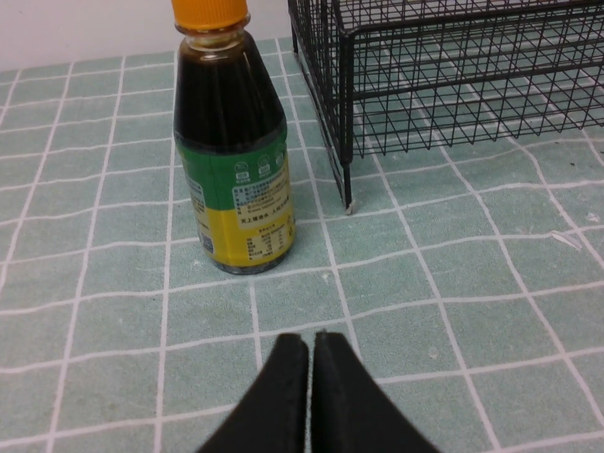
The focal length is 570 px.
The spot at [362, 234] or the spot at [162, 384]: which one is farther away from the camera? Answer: the spot at [362, 234]
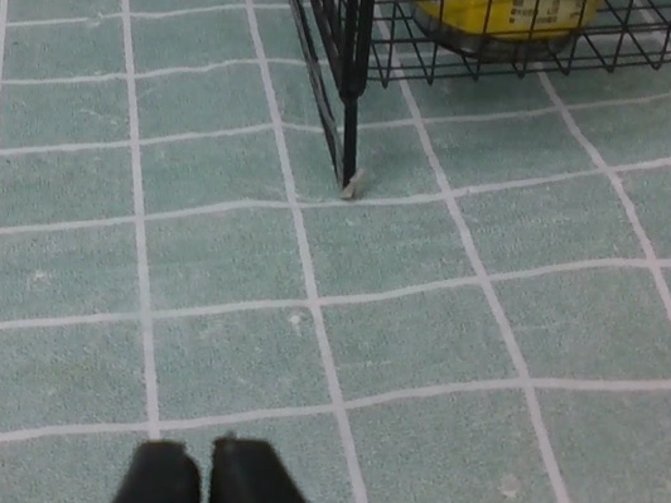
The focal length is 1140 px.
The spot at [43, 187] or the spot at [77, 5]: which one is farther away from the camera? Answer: the spot at [77, 5]
